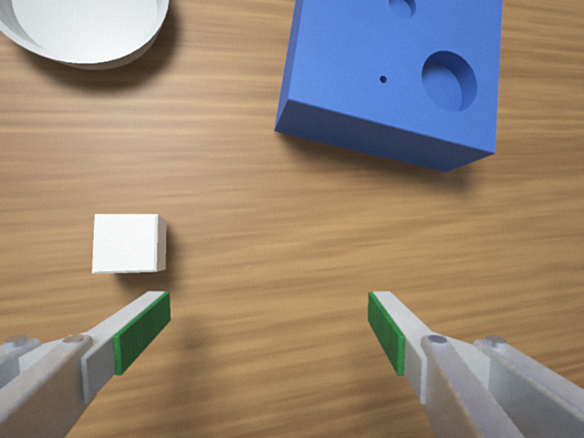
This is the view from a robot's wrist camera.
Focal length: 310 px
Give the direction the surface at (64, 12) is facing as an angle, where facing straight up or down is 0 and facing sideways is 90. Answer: 0 degrees
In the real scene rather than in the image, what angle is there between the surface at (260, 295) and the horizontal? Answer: 0 degrees
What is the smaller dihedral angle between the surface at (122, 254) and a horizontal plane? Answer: 0 degrees
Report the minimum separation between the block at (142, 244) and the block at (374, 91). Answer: 7.9 centimetres
